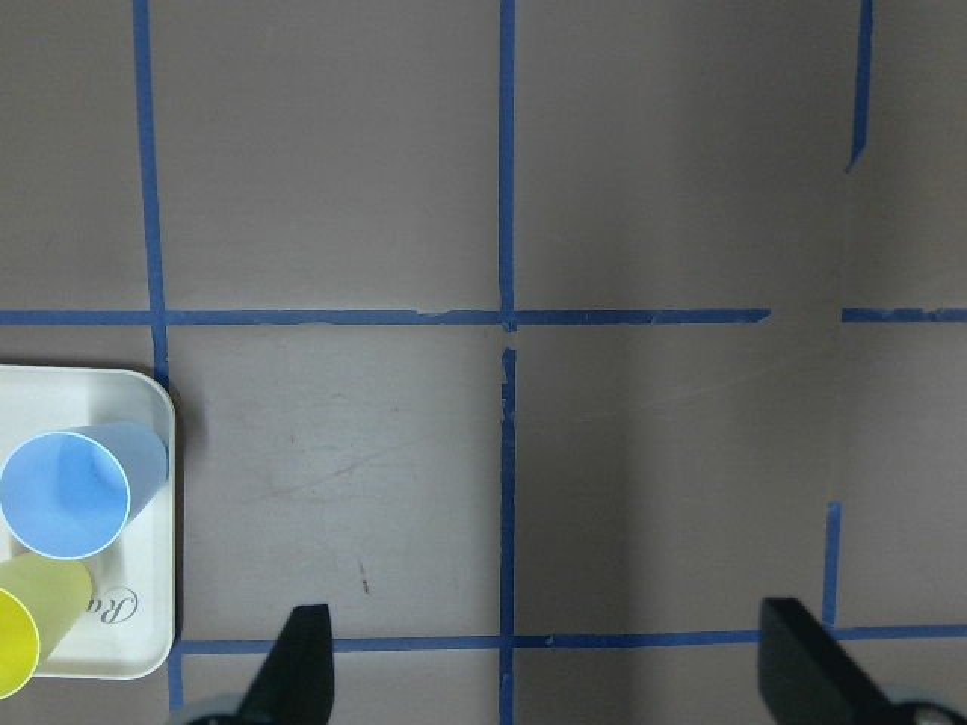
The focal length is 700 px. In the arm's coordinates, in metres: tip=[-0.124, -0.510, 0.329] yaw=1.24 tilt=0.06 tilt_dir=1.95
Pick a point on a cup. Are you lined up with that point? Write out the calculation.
Cup: at (76, 484)
Where the gripper would land: (487, 412)
Error right in the image: about -0.275 m
Error up in the image: about -0.036 m
Image right, in the arm's axes = (cos(yaw), sin(yaw)) = (cos(1.24), sin(1.24)) = (0.325, 0.946)
Image up, in the arm's axes = (-sin(yaw), cos(yaw)) = (-0.946, 0.325)
Move = error right * image right + error up * image up = -0.275 * (0.325, 0.946) + (-0.036) * (-0.946, 0.325) = (-0.055, -0.272) m
Target = tip + move = (-0.124, -0.510) + (-0.055, -0.272) = (-0.179, -0.782) m
Distance to move = sqrt((-0.055)^2 + (-0.272)^2) = 0.278 m
Lined up (within 0.02 m)? 0.278 >= 0.02, so no
